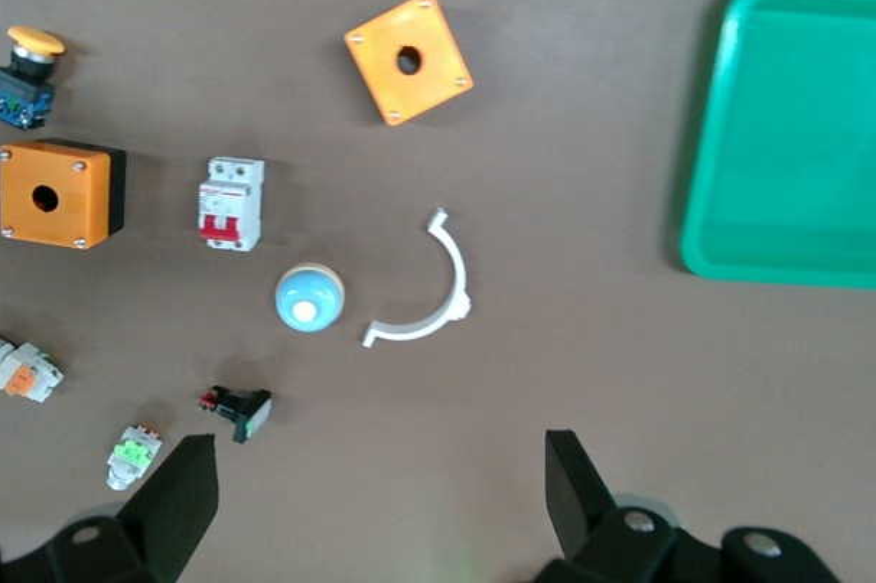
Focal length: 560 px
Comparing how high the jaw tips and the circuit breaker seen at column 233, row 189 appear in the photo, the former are lower.
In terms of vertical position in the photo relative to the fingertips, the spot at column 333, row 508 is further down.
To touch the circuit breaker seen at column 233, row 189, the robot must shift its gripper 5.3 in to the left, 2.6 in up and 11.7 in forward.
